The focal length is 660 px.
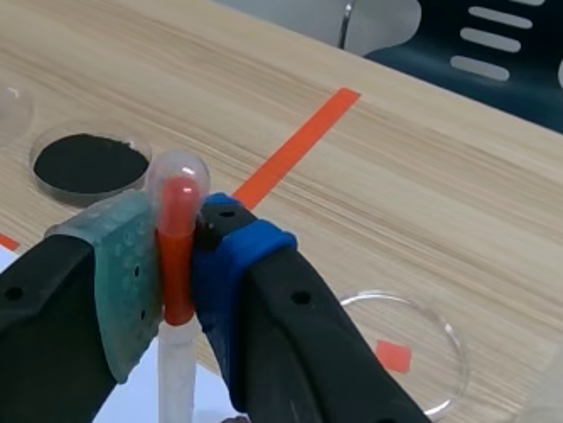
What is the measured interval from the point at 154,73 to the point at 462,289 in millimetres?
324

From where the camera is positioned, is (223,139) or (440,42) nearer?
(223,139)

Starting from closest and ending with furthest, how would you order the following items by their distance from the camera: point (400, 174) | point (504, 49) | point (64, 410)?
point (64, 410) < point (400, 174) < point (504, 49)

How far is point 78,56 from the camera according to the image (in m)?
0.59

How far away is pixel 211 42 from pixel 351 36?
2.380 feet

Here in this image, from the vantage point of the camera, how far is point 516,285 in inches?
18.10

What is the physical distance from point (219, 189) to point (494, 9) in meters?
0.86

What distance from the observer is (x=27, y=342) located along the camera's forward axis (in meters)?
0.08

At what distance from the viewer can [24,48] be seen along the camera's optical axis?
23.13 inches

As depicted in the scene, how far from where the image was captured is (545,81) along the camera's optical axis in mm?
1222

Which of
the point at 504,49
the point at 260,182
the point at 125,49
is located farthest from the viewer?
the point at 504,49

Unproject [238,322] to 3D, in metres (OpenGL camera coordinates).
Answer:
(-0.007, -0.017, -0.101)

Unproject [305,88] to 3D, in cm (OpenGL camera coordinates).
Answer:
(2.1, 11.2, -60.2)

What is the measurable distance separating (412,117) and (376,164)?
0.274ft

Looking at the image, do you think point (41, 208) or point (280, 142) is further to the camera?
point (280, 142)

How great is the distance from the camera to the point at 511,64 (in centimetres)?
123.7

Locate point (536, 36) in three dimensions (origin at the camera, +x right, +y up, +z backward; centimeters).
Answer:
(44.7, 30.9, -118.0)

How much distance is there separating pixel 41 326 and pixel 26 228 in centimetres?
37.6

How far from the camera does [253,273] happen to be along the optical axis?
0.305 ft

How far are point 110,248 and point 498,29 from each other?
1219 millimetres

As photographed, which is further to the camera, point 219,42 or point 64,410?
point 219,42

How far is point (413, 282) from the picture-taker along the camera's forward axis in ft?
1.47

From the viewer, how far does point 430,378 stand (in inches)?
15.48
